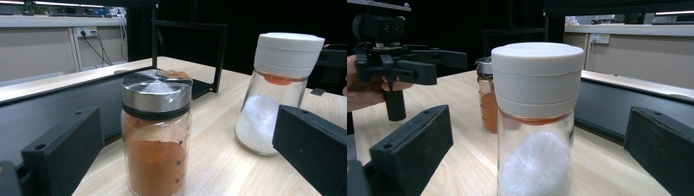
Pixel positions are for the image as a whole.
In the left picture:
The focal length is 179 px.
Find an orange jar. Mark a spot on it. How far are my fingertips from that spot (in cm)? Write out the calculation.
Where the fingertips would meet: at (188, 109), depth ~ 11.4 cm
Orange jar: at (156, 135), depth ~ 11.8 cm
Forward = object depth - fingertip depth = 11.8 - 11.4 = 0.4 cm
Right of the fingertips ~ -2.1 cm
Down from the fingertips ~ 1.7 cm
Total distance = sqrt(forward**2 + right**2 + down**2) = sqrt(0.4**2 + (-2.1)**2 + 1.7**2) = 2.7 cm
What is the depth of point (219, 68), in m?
0.339
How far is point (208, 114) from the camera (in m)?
0.285
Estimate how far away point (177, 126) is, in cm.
12.1
